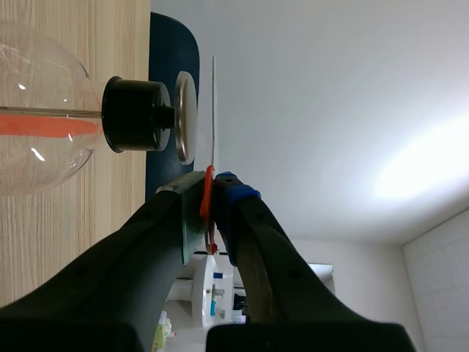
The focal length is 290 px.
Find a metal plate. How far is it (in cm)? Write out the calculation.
Pixel: (185, 117)
Endpoints: (185, 71), (185, 164)
Size in the image = 164 - 71 = 93 px
Actual size ~ 4.5 cm
Distance from the camera = focal length * actual size / size in the image = 290 * 4.5 / 93 = 14.0 cm
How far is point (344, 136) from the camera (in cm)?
139.2
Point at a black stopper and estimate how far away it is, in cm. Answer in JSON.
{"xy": [135, 116], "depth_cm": 13.4}
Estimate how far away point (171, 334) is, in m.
2.060
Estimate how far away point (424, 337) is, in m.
2.185
